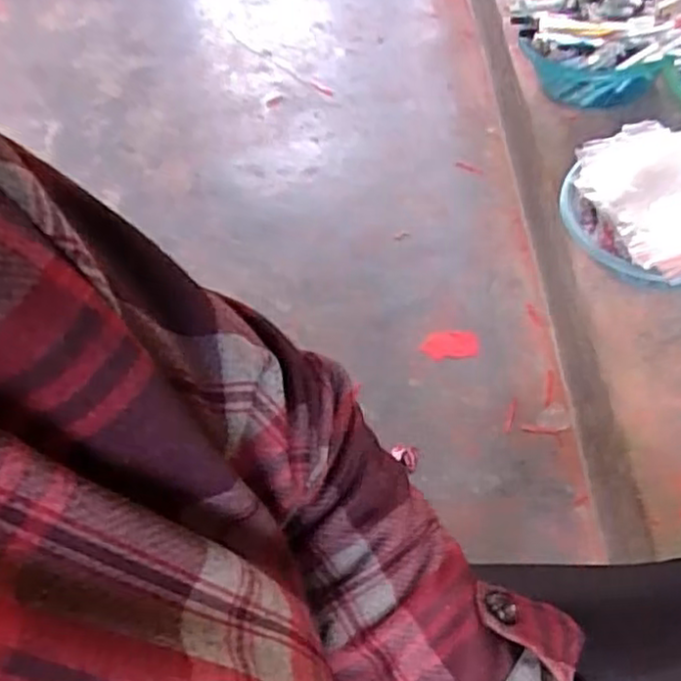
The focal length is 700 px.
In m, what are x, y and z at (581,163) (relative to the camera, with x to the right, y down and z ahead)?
(0.277, -0.197, 0.792)

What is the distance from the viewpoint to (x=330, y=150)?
1377 mm

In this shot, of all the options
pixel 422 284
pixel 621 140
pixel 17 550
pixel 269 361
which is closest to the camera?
pixel 17 550

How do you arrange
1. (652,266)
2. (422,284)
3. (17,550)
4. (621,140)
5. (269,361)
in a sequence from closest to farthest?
(17,550), (269,361), (652,266), (621,140), (422,284)

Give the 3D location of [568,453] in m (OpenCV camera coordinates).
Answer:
(0.301, 0.149, 0.876)

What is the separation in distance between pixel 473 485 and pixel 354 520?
1.918ft

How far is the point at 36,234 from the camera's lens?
198 mm

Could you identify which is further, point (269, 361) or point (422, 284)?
point (422, 284)

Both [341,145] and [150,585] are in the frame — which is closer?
[150,585]

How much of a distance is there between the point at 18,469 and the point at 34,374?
25mm

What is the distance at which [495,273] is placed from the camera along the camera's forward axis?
43.54 inches

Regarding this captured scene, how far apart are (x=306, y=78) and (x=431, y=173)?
0.403 metres

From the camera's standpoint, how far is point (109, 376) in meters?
0.200

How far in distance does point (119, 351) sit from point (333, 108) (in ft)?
4.364

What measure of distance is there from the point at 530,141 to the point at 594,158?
0.340 m

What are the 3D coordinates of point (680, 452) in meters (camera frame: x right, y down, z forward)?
(0.335, 0.110, 0.642)

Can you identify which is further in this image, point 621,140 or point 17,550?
point 621,140

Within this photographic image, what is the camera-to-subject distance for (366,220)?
48.05 inches

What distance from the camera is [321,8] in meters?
1.733

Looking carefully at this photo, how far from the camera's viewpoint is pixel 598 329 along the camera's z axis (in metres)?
0.775

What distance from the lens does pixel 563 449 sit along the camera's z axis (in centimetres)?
88.2

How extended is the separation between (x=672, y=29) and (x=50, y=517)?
38.07 inches

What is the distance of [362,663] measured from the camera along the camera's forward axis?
12.14 inches
